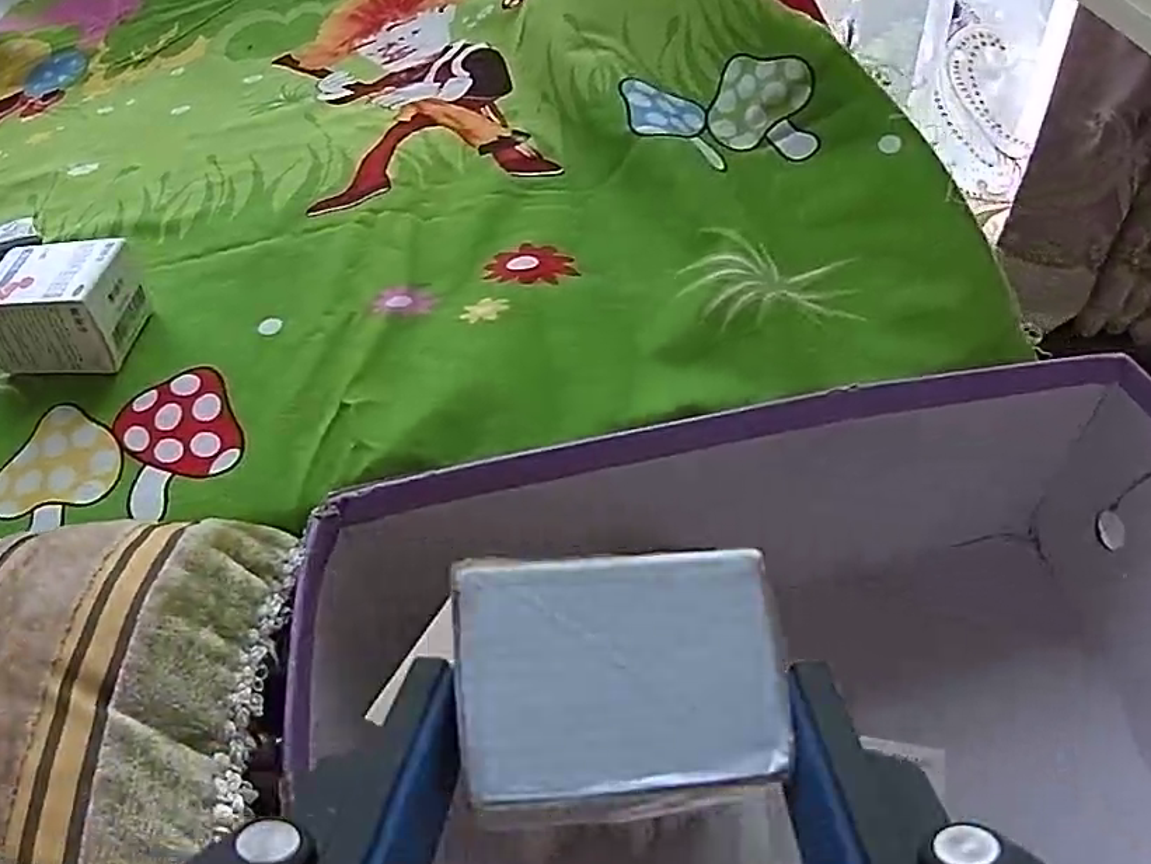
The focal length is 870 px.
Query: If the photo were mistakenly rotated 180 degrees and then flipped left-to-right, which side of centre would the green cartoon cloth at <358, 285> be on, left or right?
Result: left
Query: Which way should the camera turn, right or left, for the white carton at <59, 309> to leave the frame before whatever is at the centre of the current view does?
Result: right
